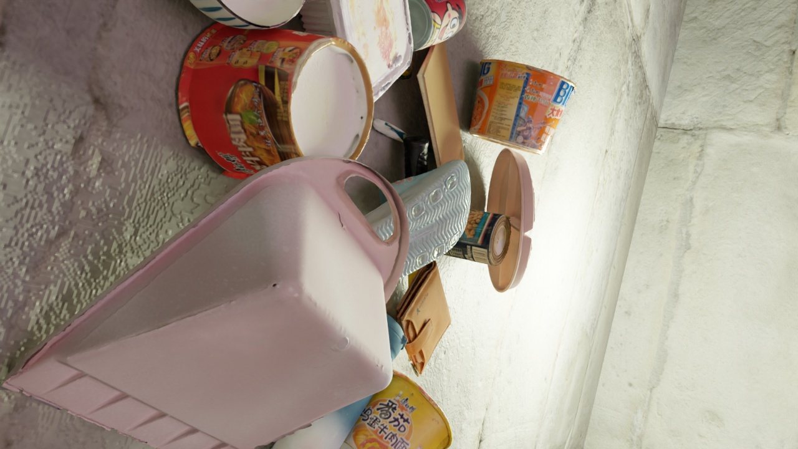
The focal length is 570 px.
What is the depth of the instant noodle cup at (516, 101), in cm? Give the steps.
Edges: (480, 63), (575, 91)
Physical size ≈ 15.2 cm
Size in the image = √((575 − 480)² + (91 − 63)²) = 99 px
Distance = focal length × physical size ÷ size in the image = 570 × 15.2 ÷ 99 = 87.5 cm
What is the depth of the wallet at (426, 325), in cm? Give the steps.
Edges: (435, 262), (418, 375)
Physical size ≈ 15.5 cm
Size in the image = √((435 − 418)² + (375 − 262)²) = 114 px
Distance = focal length × physical size ÷ size in the image = 570 × 15.5 ÷ 114 = 77.5 cm
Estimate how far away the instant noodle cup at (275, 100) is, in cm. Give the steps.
Edges: (177, 102), (374, 102)
Physical size ≈ 16.5 cm
Size in the image = 374 − 177 = 197 px
Distance = focal length × physical size ÷ size in the image = 570 × 16.5 ÷ 197 = 47.7 cm
